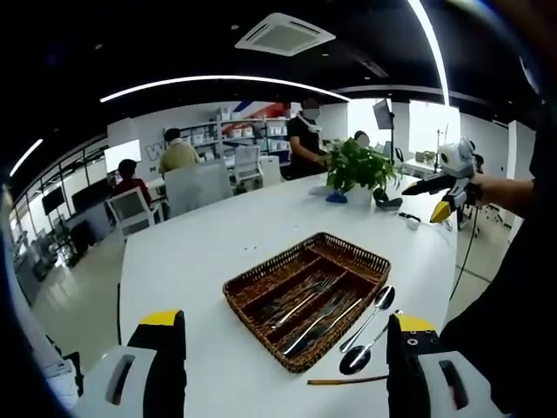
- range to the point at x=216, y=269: 0.499 m
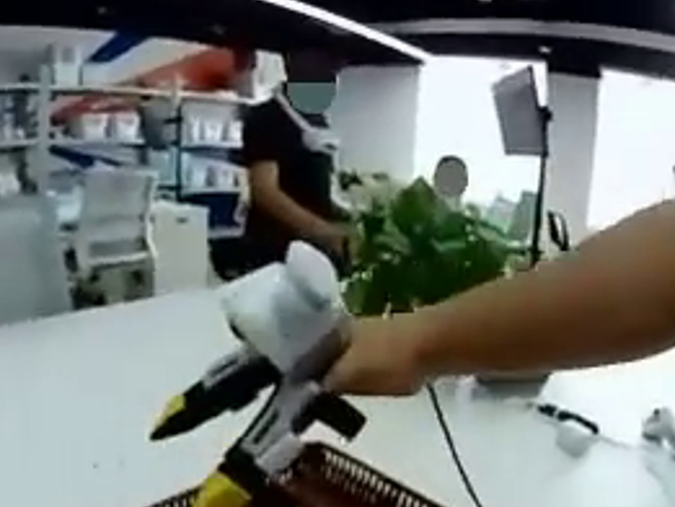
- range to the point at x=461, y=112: 5.826 m
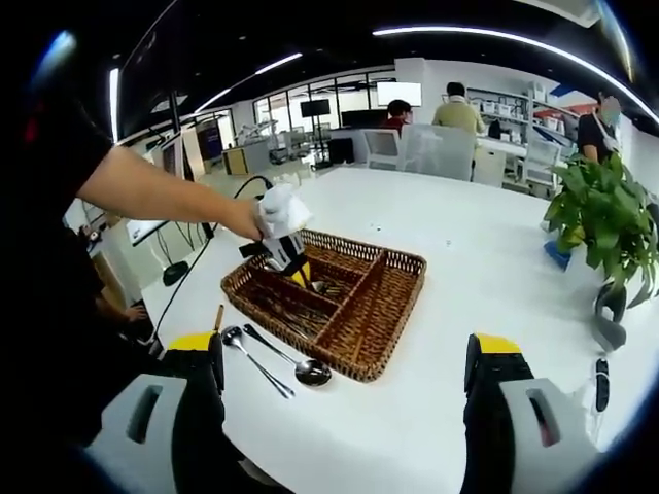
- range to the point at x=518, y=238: 0.523 m
